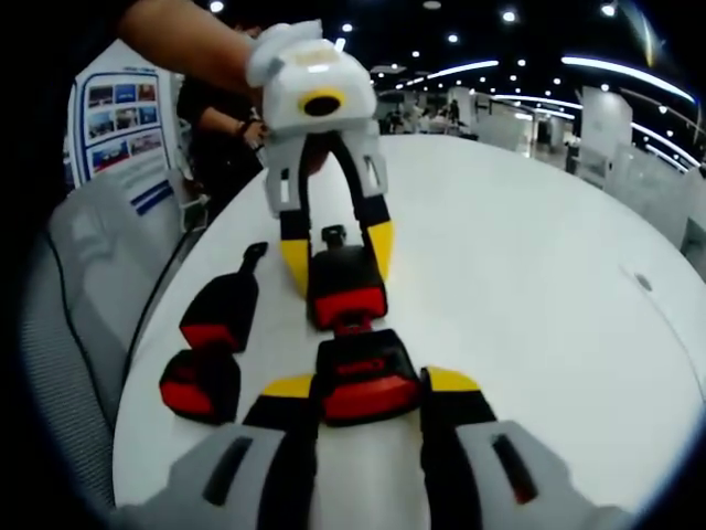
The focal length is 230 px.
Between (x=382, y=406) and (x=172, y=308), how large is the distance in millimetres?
228

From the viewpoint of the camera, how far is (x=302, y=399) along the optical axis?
79 millimetres

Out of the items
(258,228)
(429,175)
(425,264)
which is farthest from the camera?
(429,175)

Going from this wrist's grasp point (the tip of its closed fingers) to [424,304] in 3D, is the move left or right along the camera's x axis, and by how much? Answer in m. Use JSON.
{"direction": "right", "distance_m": 0.044}

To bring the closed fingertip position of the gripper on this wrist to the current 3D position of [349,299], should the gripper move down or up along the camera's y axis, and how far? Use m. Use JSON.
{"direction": "up", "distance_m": 0.044}

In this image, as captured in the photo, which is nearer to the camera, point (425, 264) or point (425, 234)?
point (425, 264)

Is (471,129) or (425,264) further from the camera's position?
(471,129)

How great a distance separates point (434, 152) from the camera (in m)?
0.709

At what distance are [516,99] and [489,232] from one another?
20.497ft

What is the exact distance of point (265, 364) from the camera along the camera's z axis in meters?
0.137

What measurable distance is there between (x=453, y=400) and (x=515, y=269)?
173 mm

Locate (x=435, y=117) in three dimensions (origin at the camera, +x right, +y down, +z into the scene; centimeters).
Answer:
(171.2, -352.3, 431.1)

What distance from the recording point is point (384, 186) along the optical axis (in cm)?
17.2

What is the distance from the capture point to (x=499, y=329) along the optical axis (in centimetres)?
14.2

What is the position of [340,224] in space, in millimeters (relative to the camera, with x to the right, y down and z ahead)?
(-24, -55, 272)

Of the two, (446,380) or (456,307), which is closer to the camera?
(446,380)

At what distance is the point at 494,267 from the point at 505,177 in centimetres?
43.4

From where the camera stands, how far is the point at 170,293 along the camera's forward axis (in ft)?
0.677

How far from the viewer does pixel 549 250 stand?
0.701ft

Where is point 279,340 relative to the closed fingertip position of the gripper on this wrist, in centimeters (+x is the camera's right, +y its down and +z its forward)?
(-6.1, -1.3, 2.7)

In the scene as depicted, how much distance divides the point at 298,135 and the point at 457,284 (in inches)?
6.77

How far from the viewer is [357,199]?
0.570 feet

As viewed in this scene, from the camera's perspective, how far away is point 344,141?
156mm

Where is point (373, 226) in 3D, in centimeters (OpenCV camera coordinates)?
(1.0, -3.3, 17.4)

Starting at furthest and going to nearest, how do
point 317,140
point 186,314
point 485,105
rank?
point 485,105 > point 317,140 > point 186,314

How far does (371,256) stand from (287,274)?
0.289 ft

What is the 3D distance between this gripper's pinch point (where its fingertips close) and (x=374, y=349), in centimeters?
2.5
